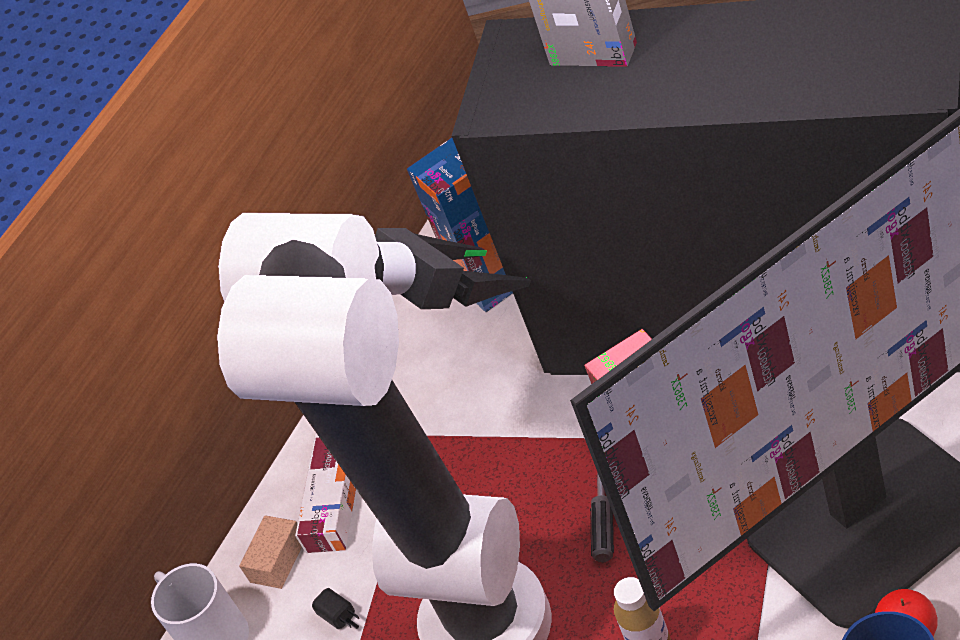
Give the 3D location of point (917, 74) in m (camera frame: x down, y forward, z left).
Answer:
(-0.232, 1.703, -0.414)

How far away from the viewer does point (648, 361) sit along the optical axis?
1.490 meters

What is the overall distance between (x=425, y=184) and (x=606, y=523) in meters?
0.446

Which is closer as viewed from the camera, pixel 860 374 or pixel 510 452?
pixel 860 374

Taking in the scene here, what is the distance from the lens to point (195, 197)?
207.6 cm

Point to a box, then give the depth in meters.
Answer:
(271,552), 1.995 meters

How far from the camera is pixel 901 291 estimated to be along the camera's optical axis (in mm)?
1649

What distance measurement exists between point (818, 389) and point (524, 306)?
44.8 cm

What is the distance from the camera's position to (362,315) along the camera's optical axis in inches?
57.29

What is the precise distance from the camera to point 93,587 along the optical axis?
6.719 feet

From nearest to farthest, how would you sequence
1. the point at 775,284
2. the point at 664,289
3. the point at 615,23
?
1. the point at 775,284
2. the point at 615,23
3. the point at 664,289

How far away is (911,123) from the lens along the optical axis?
66.14 inches

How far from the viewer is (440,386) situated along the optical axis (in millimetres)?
2136

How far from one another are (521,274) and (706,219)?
233 millimetres

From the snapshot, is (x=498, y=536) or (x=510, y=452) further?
(x=510, y=452)

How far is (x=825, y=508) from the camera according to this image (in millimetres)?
1864

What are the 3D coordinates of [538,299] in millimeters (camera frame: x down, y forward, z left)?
(-23, 1997, -65)

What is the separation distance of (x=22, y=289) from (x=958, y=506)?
98.4 centimetres

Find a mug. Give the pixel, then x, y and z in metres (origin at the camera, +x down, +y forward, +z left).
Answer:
[190, 599], at (0.307, 1.979, 0.318)
